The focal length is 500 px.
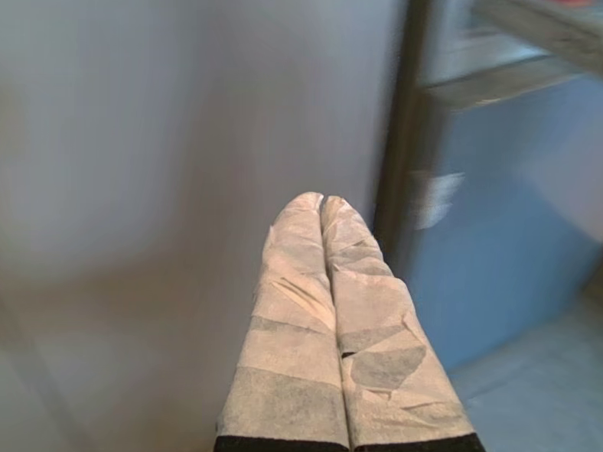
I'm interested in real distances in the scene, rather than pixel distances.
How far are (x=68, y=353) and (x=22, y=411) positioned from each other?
0.125 meters

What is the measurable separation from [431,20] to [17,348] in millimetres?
628

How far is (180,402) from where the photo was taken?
0.854m

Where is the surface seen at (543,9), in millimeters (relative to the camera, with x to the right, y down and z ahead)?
(254, -228, 545)

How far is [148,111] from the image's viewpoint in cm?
48.5

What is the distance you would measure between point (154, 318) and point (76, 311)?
0.111m

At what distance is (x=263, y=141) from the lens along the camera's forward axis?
58.4 centimetres

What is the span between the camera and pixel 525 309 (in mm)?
1163

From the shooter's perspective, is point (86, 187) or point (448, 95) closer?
point (86, 187)

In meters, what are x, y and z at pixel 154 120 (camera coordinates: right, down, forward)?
(-0.147, -0.106, 0.495)

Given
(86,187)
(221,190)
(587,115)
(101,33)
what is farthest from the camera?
(587,115)

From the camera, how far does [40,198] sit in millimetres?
483

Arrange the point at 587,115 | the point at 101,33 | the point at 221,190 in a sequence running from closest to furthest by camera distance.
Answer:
the point at 101,33
the point at 221,190
the point at 587,115

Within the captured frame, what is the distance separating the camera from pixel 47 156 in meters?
0.460

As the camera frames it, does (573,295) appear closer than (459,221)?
No

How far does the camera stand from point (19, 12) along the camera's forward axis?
379 mm

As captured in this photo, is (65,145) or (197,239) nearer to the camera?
(65,145)

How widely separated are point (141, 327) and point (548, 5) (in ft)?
2.046

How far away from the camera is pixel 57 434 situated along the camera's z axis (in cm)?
74.2

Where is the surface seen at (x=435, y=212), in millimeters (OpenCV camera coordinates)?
(185, -18, 710)

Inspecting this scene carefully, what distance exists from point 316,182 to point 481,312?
56.0 cm

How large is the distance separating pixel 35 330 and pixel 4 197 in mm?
202

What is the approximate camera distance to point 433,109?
63.8cm
